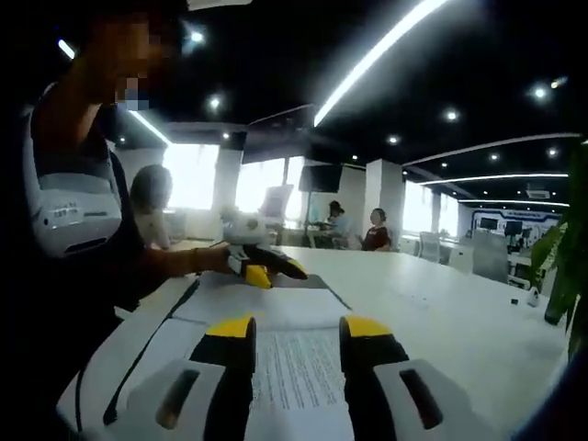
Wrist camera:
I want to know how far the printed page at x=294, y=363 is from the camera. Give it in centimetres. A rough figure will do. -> approximately 18cm
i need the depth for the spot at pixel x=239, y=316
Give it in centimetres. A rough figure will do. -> approximately 27cm
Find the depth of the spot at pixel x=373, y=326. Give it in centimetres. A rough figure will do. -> approximately 9cm
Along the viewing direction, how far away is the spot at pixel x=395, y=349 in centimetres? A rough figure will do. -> approximately 7cm
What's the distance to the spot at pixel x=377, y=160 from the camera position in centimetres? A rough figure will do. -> approximately 441cm
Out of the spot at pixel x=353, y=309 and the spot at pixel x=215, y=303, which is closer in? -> the spot at pixel x=215, y=303
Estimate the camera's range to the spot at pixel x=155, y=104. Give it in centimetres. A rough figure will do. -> approximately 238cm
